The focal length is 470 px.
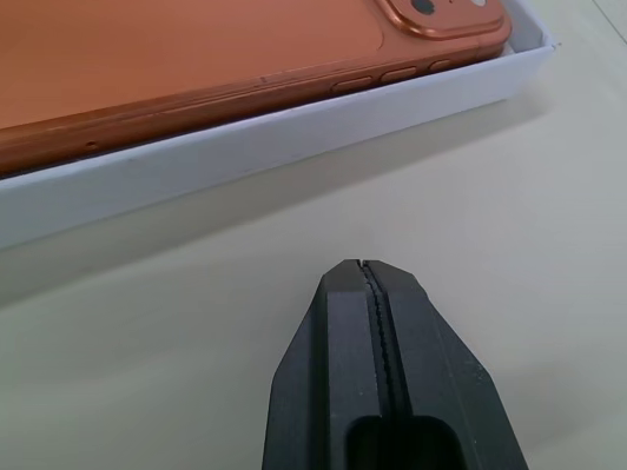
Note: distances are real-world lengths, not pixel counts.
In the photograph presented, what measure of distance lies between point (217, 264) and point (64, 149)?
40mm

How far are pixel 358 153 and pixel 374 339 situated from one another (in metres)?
0.072

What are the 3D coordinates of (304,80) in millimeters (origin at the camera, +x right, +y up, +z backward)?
(-2, 36, -109)

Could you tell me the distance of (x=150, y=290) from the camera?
4.08 inches

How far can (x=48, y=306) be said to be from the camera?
0.314 ft

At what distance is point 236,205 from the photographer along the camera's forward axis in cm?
11.6

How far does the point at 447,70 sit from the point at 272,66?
0.176 feet

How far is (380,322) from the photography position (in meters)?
0.072

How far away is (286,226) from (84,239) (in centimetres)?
4.6

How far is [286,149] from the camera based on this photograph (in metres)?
0.116

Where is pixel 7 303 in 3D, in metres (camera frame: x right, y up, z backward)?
(-0.060, -0.014, -0.091)

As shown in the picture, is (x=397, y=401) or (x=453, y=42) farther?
(x=453, y=42)

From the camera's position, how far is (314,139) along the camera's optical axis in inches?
4.68

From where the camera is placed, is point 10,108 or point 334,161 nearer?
point 10,108

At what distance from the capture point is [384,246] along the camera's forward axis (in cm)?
11.8

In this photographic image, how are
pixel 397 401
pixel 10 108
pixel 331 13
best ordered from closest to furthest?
pixel 397 401
pixel 10 108
pixel 331 13

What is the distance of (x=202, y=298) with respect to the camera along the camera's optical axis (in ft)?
0.344

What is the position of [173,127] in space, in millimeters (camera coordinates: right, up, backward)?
(-29, 22, -98)

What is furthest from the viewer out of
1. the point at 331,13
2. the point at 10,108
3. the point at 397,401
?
the point at 331,13

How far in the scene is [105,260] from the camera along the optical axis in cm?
10.3

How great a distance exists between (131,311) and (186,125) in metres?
0.042

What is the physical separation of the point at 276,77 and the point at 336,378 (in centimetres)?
7.2

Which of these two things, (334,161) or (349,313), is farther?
(334,161)
